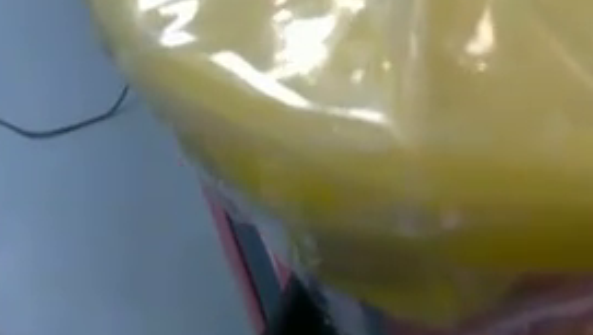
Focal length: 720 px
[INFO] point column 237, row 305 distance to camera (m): 1.1
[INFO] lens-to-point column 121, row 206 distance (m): 1.3
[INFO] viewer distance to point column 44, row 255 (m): 1.2
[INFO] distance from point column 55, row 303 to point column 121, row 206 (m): 0.2
